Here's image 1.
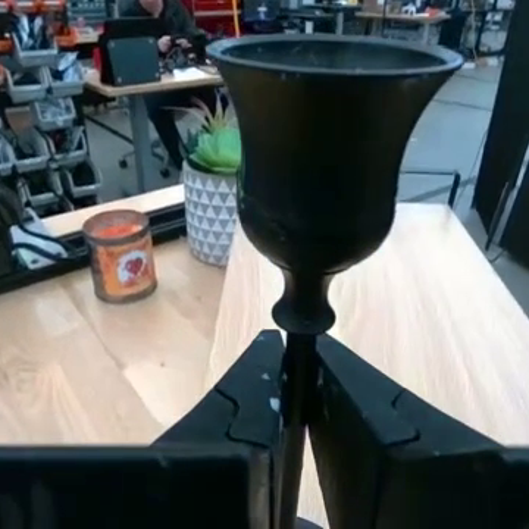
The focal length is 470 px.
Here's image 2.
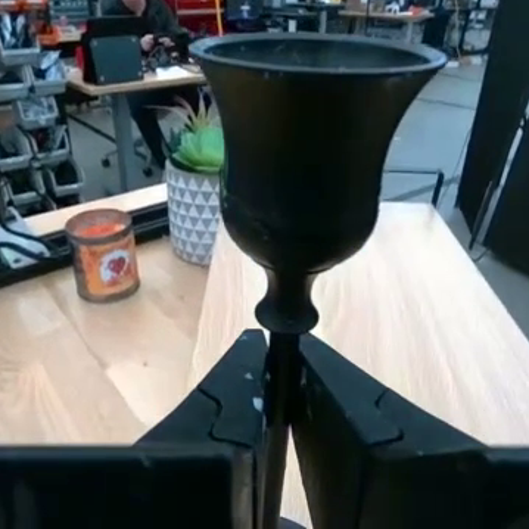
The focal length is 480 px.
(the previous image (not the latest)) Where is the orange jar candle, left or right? left
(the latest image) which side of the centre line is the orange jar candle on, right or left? left
